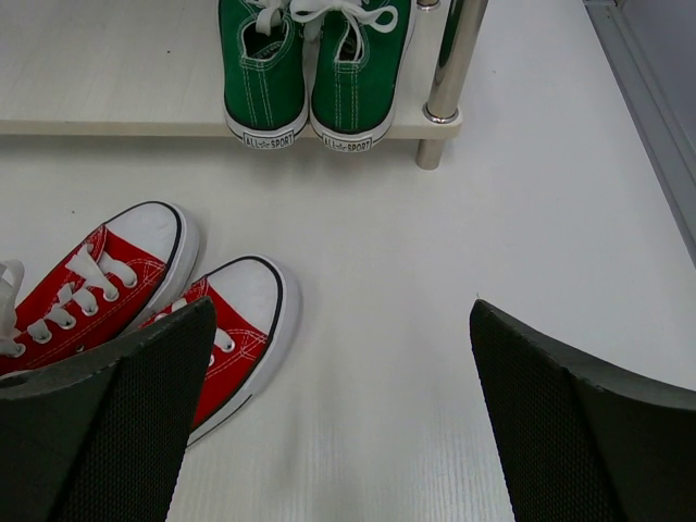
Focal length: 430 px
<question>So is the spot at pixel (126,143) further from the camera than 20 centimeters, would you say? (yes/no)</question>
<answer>Yes.</answer>
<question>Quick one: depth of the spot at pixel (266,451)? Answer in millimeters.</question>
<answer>296 millimeters or so.</answer>
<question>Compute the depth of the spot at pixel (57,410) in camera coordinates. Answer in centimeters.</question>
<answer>It's about 7.0 centimeters away.</answer>
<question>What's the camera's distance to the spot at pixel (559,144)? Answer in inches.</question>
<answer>Roughly 17.2 inches from the viewpoint.</answer>
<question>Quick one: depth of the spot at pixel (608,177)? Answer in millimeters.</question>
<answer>Roughly 417 millimeters.</answer>
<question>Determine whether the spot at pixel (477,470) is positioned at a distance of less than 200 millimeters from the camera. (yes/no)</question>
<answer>No.</answer>
